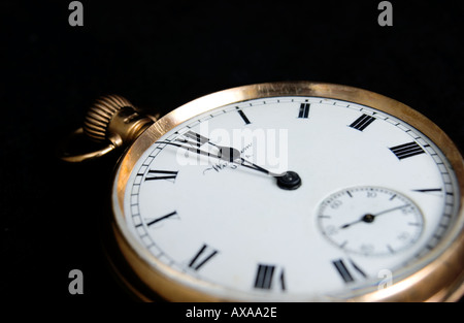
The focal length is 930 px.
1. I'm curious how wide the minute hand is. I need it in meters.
0.002m.
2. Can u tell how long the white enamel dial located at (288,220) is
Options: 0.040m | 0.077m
0.040m
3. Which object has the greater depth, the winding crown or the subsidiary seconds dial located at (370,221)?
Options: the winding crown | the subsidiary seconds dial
the winding crown
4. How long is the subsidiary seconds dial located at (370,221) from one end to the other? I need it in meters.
0.012m.
